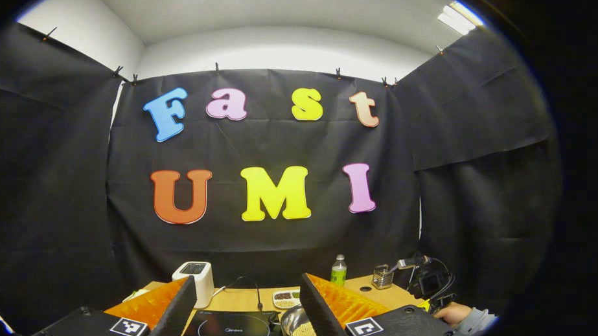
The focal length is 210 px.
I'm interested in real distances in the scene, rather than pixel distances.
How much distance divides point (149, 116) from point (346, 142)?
1097mm

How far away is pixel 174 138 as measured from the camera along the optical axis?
90.3cm

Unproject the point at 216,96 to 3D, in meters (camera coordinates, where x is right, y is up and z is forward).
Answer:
(-0.432, 0.469, 1.028)

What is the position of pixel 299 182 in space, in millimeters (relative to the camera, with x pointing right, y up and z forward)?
(1, -83, 1030)

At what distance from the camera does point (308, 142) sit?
1.10 m

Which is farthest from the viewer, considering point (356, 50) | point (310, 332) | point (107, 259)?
point (356, 50)

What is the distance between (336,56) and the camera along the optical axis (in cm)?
147.2

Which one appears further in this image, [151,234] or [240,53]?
[240,53]

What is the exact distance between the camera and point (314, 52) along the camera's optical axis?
1.46 meters

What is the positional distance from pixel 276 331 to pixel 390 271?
526 mm

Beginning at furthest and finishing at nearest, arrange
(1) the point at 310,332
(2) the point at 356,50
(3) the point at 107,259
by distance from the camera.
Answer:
(2) the point at 356,50 > (3) the point at 107,259 > (1) the point at 310,332

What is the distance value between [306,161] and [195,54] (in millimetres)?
1358

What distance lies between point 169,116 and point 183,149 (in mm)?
241

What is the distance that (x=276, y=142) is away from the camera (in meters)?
1.06

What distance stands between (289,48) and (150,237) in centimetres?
178.4

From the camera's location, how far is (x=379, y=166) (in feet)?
3.66

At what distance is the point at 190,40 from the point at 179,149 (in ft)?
4.62

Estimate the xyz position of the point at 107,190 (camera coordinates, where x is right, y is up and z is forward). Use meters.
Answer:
(-0.960, -0.100, 0.716)

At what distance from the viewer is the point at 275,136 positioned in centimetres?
106.5

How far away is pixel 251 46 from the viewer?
1.43m

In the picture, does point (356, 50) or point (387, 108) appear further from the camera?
point (356, 50)

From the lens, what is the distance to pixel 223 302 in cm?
59.0

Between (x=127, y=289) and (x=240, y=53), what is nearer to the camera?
(x=127, y=289)
